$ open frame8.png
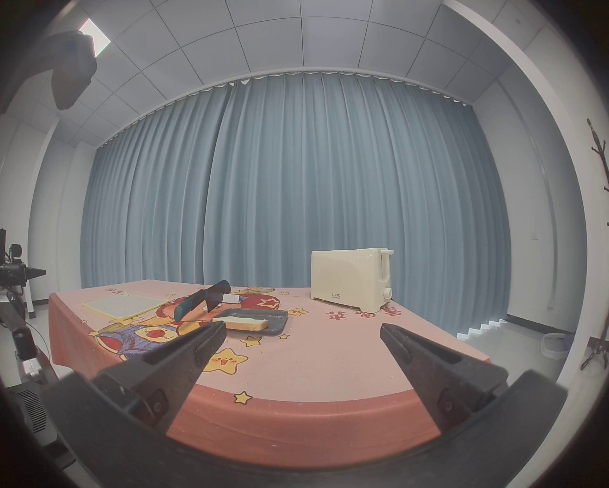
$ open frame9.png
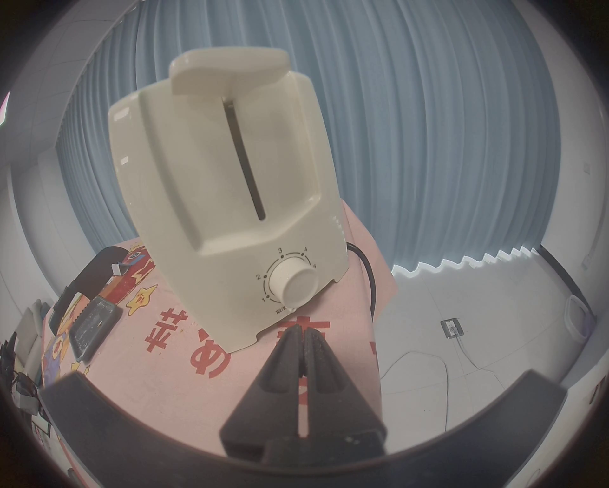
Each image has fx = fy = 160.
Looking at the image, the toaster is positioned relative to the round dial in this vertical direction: up.
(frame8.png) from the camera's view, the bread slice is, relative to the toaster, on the left.
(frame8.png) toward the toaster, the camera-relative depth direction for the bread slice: farther
